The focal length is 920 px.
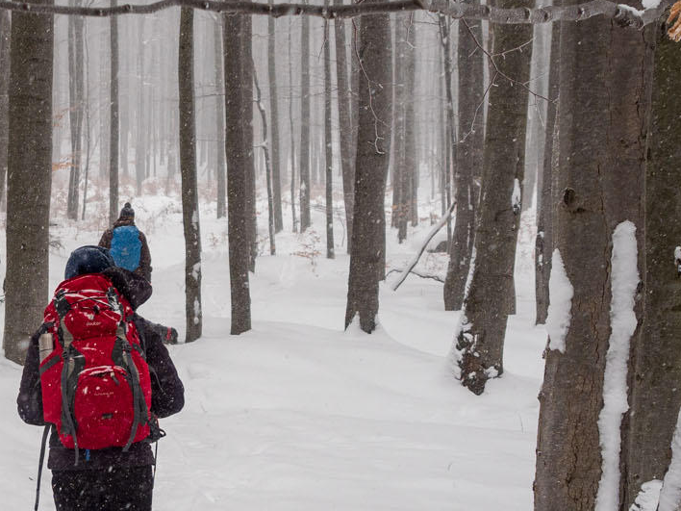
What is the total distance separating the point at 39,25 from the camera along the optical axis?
849 centimetres

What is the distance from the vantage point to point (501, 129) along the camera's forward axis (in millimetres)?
10234

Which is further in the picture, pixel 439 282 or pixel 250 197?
pixel 439 282

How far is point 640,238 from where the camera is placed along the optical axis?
8.84 ft

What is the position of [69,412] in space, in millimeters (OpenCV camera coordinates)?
(-1125, 653, 3677)

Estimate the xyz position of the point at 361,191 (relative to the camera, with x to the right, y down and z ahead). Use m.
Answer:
(0.20, -0.82, 12.49)

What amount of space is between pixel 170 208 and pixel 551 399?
29484mm

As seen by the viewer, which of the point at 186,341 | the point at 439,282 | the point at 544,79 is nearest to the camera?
the point at 186,341

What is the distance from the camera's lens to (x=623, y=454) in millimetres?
2697

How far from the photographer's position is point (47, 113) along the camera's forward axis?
8.83 metres

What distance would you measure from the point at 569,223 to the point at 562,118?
1.09 feet

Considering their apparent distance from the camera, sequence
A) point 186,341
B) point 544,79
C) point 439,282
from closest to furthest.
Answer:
1. point 186,341
2. point 439,282
3. point 544,79

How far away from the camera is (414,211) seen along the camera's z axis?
30.8 metres

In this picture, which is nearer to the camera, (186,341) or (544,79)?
(186,341)

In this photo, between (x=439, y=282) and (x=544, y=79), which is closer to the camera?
(x=439, y=282)

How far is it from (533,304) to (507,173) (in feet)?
31.2

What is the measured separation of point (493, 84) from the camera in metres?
10.3

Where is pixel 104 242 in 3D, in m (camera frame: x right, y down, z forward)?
(-1.14, -0.06, 4.32)

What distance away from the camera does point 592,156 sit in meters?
2.66

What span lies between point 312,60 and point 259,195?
8.18m

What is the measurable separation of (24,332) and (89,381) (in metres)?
5.32

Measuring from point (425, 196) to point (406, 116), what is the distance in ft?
61.6

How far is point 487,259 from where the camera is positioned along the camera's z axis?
9.92 metres
